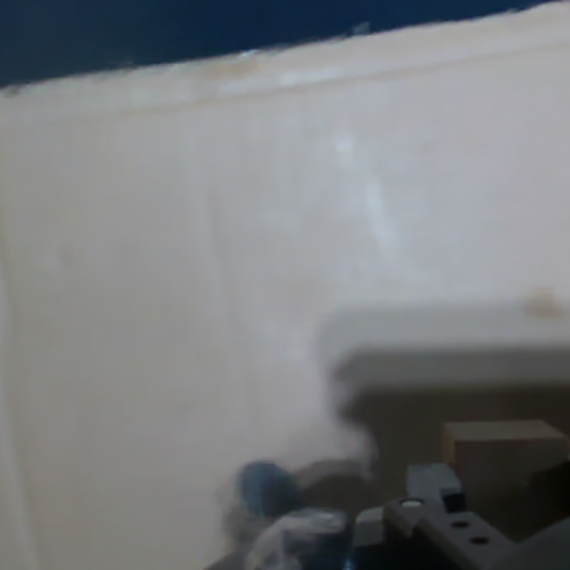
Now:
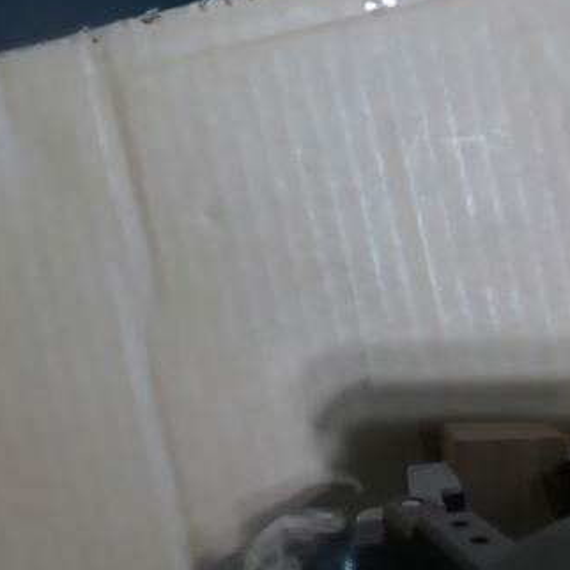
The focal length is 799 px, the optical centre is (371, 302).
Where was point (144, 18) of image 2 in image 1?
[6, 92]
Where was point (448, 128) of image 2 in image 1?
[262, 201]
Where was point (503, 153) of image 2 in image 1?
[307, 225]
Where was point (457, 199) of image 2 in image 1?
[267, 261]
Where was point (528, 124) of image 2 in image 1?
[329, 203]
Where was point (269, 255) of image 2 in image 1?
[106, 297]
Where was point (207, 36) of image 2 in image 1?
[63, 109]
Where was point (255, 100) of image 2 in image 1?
[101, 166]
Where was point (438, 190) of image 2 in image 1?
[251, 252]
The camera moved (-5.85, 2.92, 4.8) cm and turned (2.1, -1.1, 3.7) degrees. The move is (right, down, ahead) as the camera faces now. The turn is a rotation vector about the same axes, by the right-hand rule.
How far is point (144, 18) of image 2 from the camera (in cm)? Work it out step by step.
Match in image 1: (6, 92)
Lens distortion: small
Without the rotation = (6, 92) rotated by (-2.1, 1.1, -3.7) degrees = (16, 148)
Parallax in y = 148 - 18 = 130 px
Pixels from centre = 148 - 302 = -154 px
Depth = (focal length · move down - pixels from centre · move ahead) / parallax = (799 · 2.92 - (-154) · 4.8) / 130 = (2333.08 - (-739.2)) / 130 = 3072.28 / 130 = 23.6 cm
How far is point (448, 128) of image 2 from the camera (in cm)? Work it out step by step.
Match in image 1: (262, 201)
Lens distortion: small
Without the rotation = (262, 201) rotated by (-2.1, 1.1, -3.7) degrees = (273, 238)
Parallax in x = 273 - 448 = -175 px
Pixels from centre = 273 - 371 = -98 px
Depth = (focal length · move right - pixels from centre · move ahead) / parallax = (799 · (-5.85) - (-98) · 4.8) / (-175) = (-4674.15 - (-470.4)) / (-175) = -4203.75 / (-175) = 24.0 cm
